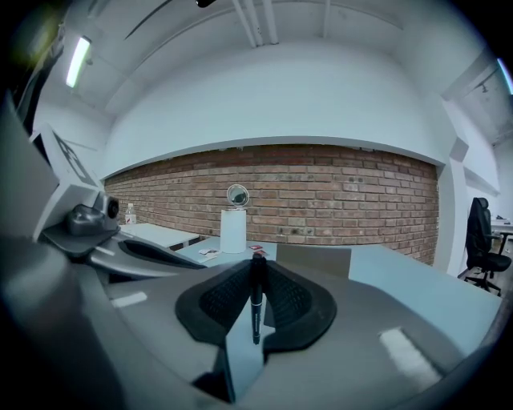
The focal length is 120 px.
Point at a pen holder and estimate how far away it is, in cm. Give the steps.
Pixel: (233, 232)
Opposite edges: (220, 231), (245, 231)
Apparent size = 245 - 220 = 25 px
True size ≈ 12.3 cm
Depth = focal length · true size / apparent size = 120 · 12.3 / 25 = 59.0 cm
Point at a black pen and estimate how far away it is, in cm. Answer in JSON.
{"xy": [255, 308], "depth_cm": 10.9}
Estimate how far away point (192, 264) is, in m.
0.107
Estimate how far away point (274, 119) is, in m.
0.655
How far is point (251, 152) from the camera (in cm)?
81.5
